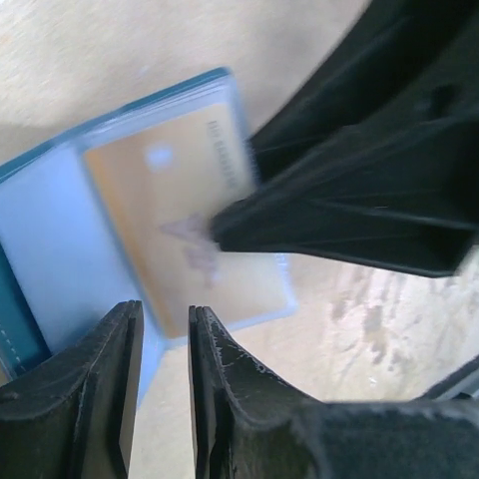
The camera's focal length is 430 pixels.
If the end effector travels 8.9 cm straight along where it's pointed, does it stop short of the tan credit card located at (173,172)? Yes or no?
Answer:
no
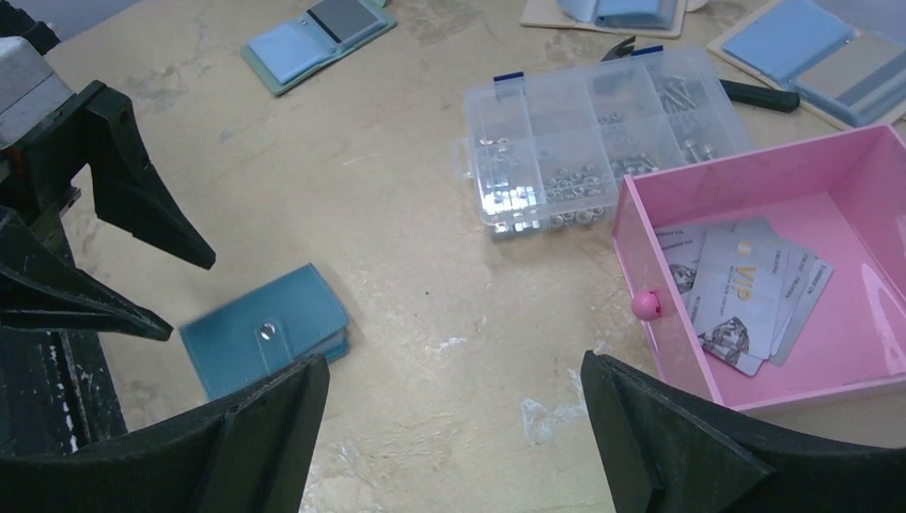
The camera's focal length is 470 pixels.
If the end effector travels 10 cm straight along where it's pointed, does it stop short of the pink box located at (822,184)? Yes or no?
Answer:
yes
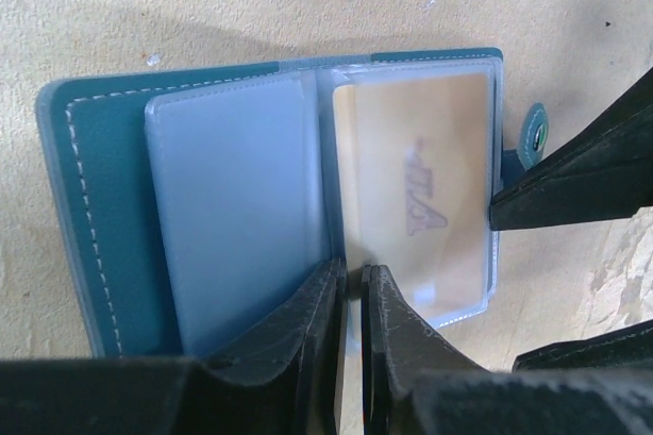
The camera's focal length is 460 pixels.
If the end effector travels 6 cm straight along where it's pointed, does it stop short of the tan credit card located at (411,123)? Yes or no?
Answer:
no
